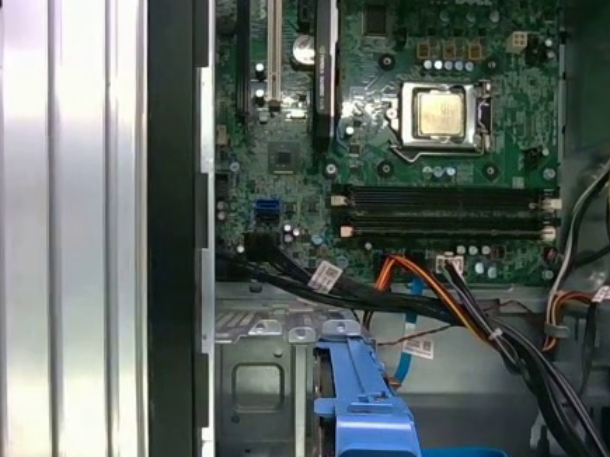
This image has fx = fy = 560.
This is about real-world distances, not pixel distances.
point-to-point distance the spot at x=227, y=59–the spot at x=253, y=110 ... 0.04 m
farthest of the spot at x=178, y=339 and the spot at x=285, y=133 ... the spot at x=285, y=133
the spot at x=211, y=311 to the spot at x=23, y=403 straight line ... 0.25 m
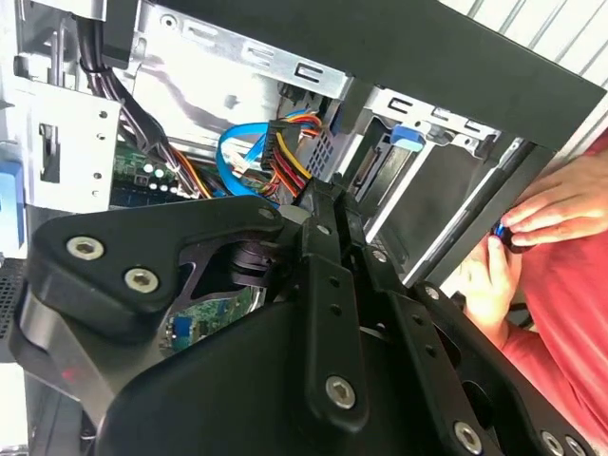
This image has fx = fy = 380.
point-to-point distance the spot at x=465, y=351–the spot at x=275, y=431 ... 0.06 m
farthest of the spot at x=258, y=160 and the spot at x=450, y=314 ... the spot at x=258, y=160
the spot at x=486, y=393 to the spot at x=117, y=199 straight line ... 0.31 m
